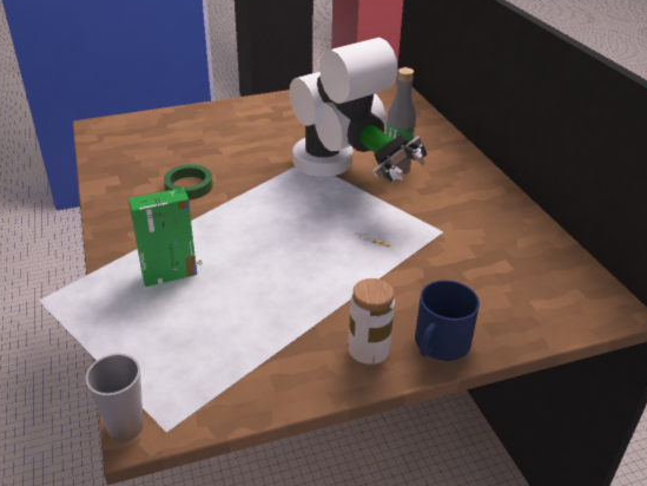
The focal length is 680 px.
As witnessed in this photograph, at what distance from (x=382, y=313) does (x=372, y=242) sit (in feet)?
1.030

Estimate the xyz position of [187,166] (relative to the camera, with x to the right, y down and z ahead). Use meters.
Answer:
(-0.294, -0.165, 1.449)

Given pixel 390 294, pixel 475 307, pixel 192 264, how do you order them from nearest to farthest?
pixel 390 294
pixel 475 307
pixel 192 264

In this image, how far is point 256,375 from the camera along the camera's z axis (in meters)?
1.029

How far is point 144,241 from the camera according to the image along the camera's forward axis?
3.665 ft

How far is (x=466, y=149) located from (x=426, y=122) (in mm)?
152

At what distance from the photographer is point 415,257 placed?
4.127 ft

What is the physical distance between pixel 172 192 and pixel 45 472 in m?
0.946

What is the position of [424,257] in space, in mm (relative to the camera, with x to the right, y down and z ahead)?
(186, 27, 1258)

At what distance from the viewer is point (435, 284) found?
107.6 centimetres

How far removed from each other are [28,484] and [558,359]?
1.272m

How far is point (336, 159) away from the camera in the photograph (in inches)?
57.35

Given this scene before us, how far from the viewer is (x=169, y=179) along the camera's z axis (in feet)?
4.615

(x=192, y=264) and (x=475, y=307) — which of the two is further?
(x=192, y=264)

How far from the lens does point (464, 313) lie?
1.094m

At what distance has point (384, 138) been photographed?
1287 mm

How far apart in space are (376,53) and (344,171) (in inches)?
12.21

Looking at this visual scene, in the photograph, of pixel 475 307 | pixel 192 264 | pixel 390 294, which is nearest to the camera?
pixel 390 294

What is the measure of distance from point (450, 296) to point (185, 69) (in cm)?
159.6

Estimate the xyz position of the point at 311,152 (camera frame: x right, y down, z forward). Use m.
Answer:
(-0.026, -0.197, 1.465)

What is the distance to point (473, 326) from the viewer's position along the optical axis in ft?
3.409

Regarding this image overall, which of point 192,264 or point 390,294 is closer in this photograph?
point 390,294
